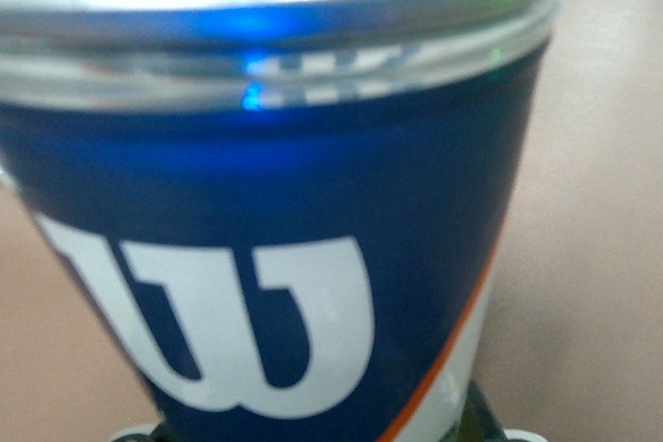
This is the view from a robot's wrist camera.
Please give the horizontal and the vertical move that line up the jaws with the can near (274, 240). Answer: left 0.7 cm / up 7.0 cm
